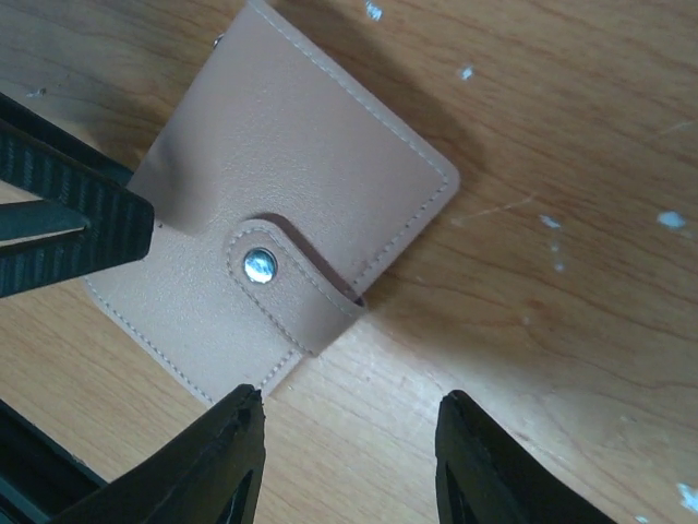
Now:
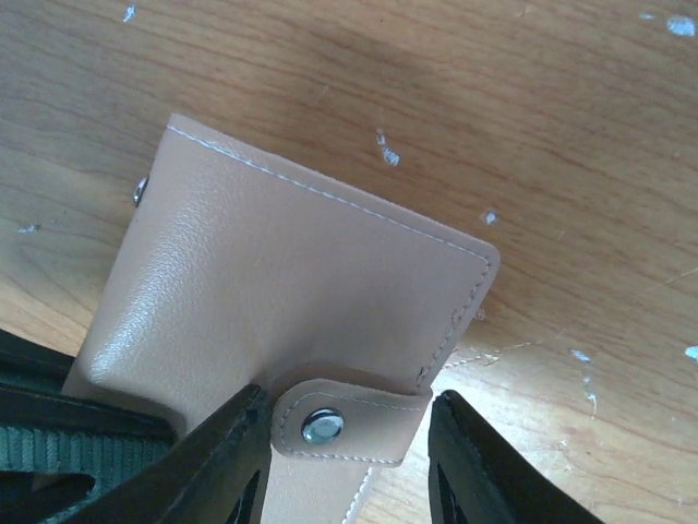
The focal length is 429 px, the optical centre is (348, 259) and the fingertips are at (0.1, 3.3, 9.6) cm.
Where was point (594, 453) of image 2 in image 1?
[558, 330]
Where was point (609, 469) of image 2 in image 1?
[571, 348]
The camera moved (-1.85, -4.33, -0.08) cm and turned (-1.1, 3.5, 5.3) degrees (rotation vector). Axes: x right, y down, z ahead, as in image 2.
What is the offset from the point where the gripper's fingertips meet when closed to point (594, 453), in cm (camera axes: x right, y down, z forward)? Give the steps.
Match in image 1: (558, 330)
Lens distortion: small
Corrected for the turn = (558, 330) rotated by (1.1, -3.5, -5.3) degrees = (531, 302)
Disparity in y = 302 − 453 = -151 px
Pixels from centre = 302 − 259 = 43 px
Depth = (focal length × move down − pixels from centre × move ahead) / disparity = (429 × (-4.33) − 43 × (-0.08)) / (-151) = (-1857.57 − (-3.44)) / (-151) = -1854.13 / (-151) = 12.3 cm
Right of the camera ≈ 7.2 cm
Down from the camera ≈ 5.6 cm
From the fingertips = (right, down, depth) − fingertips = (7.2, 5.6, 12.3) − (0.1, 3.3, 9.6) = (7.1, 2.3, 2.7) cm
Between the fingers? no
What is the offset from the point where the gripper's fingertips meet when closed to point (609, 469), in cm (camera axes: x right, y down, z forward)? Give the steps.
Match in image 1: (571, 348)
Lens distortion: small
Corrected for the turn = (571, 348) rotated by (1.1, -3.5, -5.3) degrees = (545, 318)
Disparity in y = 318 − 469 = -151 px
Pixels from centre = 318 − 259 = 59 px
Depth = (focal length × move down − pixels from centre × move ahead) / disparity = (429 × (-4.33) − 59 × (-0.08)) / (-151) = (-1857.57 − (-4.72)) / (-151) = -1852.85 / (-151) = 12.3 cm
Right of the camera = (x − centre x) × depth / focal length = (609 − 348) × 12.3 / 429 = 7.5 cm
Down from the camera = (y − centre y) × depth / focal length = (469 − 259) × 12.3 / 429 = 6.0 cm
From the fingertips = (right, down, depth) − fingertips = (7.5, 6.0, 12.3) − (0.1, 3.3, 9.6) = (7.4, 2.7, 2.7) cm
Between the fingers? no
